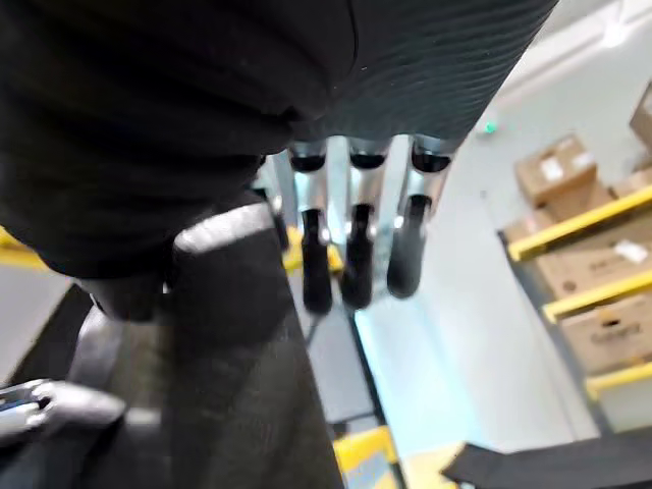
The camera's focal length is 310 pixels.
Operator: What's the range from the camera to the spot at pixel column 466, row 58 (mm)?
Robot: 64 millimetres
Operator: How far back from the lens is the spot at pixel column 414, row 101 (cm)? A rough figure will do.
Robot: 8 centimetres
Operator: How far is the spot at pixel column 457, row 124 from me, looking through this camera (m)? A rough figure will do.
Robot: 0.08 metres
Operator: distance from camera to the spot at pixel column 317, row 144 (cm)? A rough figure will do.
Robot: 10 centimetres
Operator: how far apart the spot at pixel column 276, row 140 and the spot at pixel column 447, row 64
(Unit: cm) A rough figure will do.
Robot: 4 centimetres
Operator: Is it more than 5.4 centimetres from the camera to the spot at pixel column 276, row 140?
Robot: yes
